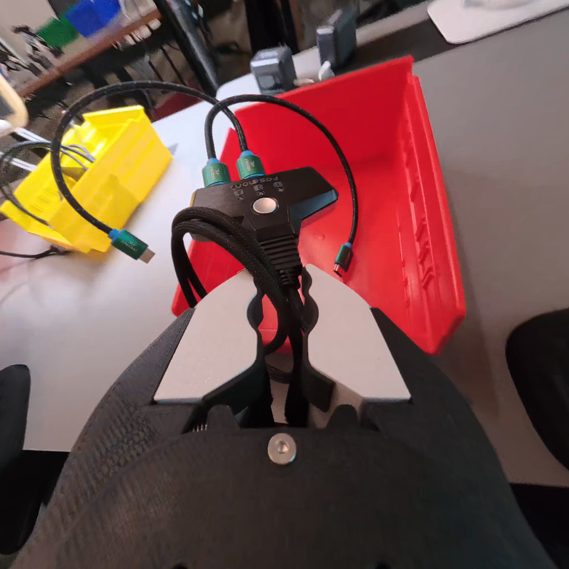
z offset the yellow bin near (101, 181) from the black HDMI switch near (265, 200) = 29 centimeters.
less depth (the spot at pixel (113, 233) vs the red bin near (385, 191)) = The spot at pixel (113, 233).
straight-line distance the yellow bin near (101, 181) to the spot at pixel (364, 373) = 56 centimeters.
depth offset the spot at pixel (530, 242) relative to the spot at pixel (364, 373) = 17 centimeters.
